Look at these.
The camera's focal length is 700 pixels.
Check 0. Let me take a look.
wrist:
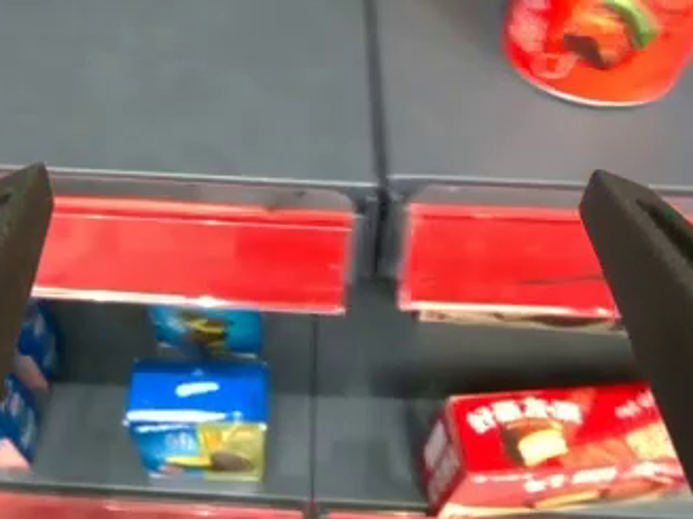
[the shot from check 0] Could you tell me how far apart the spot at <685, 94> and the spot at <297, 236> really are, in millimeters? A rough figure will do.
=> 152 mm
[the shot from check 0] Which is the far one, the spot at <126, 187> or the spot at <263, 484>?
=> the spot at <263, 484>
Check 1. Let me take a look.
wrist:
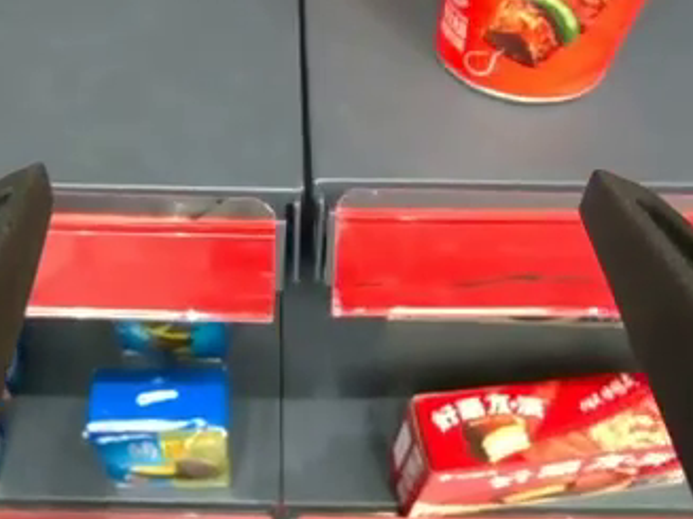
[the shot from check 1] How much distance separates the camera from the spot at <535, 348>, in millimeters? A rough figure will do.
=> 652 mm
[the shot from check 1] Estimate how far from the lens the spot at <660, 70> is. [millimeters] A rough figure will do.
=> 264 mm
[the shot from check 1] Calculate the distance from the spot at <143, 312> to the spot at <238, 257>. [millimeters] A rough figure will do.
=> 42 mm
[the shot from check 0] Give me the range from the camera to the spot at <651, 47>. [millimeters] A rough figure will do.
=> 235 mm
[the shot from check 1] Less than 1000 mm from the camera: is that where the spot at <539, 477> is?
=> yes
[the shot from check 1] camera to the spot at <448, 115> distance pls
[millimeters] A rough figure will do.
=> 245 mm
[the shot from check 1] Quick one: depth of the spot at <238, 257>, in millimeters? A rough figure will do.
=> 229 mm
